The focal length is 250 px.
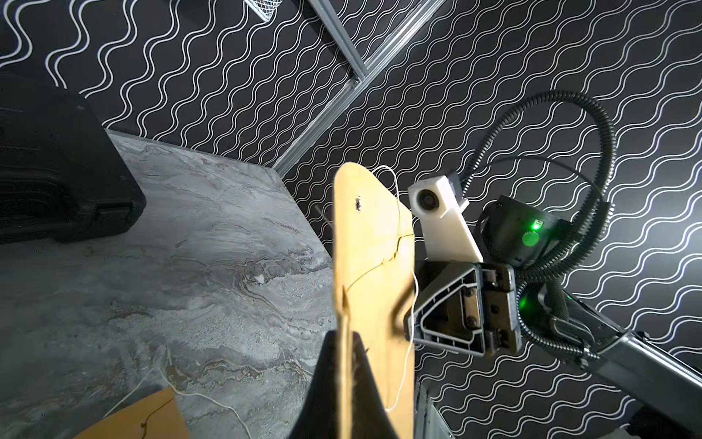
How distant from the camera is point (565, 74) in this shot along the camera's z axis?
55.2cm

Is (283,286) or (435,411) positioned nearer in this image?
(283,286)

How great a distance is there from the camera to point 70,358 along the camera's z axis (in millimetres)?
220

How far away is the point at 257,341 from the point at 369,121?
610 mm

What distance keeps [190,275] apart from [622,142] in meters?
0.840

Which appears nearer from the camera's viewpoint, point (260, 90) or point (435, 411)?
point (260, 90)

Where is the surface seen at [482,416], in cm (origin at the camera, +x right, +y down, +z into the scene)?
(33.3, 47.6, 59.6)

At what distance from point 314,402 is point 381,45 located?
0.809 metres

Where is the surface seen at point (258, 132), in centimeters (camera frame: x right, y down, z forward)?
(-23.8, -19.3, 66.8)

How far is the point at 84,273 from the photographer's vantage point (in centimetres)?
26.2

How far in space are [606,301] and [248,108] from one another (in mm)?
878

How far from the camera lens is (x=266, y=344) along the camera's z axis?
0.380m

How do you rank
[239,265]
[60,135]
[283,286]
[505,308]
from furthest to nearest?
[283,286] → [239,265] → [60,135] → [505,308]

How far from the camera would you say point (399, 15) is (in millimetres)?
663

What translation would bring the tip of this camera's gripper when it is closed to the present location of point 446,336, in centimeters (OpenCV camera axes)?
(7.4, 3.8, 8.6)

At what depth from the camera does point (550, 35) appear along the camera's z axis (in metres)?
0.567

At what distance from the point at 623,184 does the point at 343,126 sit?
673 mm

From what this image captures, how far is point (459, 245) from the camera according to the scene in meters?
0.209

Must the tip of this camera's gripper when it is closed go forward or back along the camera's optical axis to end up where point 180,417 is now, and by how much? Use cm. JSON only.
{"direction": "forward", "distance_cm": 15.2}

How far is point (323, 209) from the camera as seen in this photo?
0.799 m

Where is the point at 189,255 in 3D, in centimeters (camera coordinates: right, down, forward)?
(-23.7, 6.8, 37.2)

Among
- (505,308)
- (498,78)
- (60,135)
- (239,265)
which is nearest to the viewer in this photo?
(505,308)

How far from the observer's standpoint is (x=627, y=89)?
19.94 inches

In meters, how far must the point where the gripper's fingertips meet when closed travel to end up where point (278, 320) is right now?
0.377

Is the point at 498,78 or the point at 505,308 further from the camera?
the point at 498,78

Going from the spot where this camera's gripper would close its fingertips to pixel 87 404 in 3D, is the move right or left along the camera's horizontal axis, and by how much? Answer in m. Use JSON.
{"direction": "left", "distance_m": 0.222}

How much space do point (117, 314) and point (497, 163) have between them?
2.403 ft
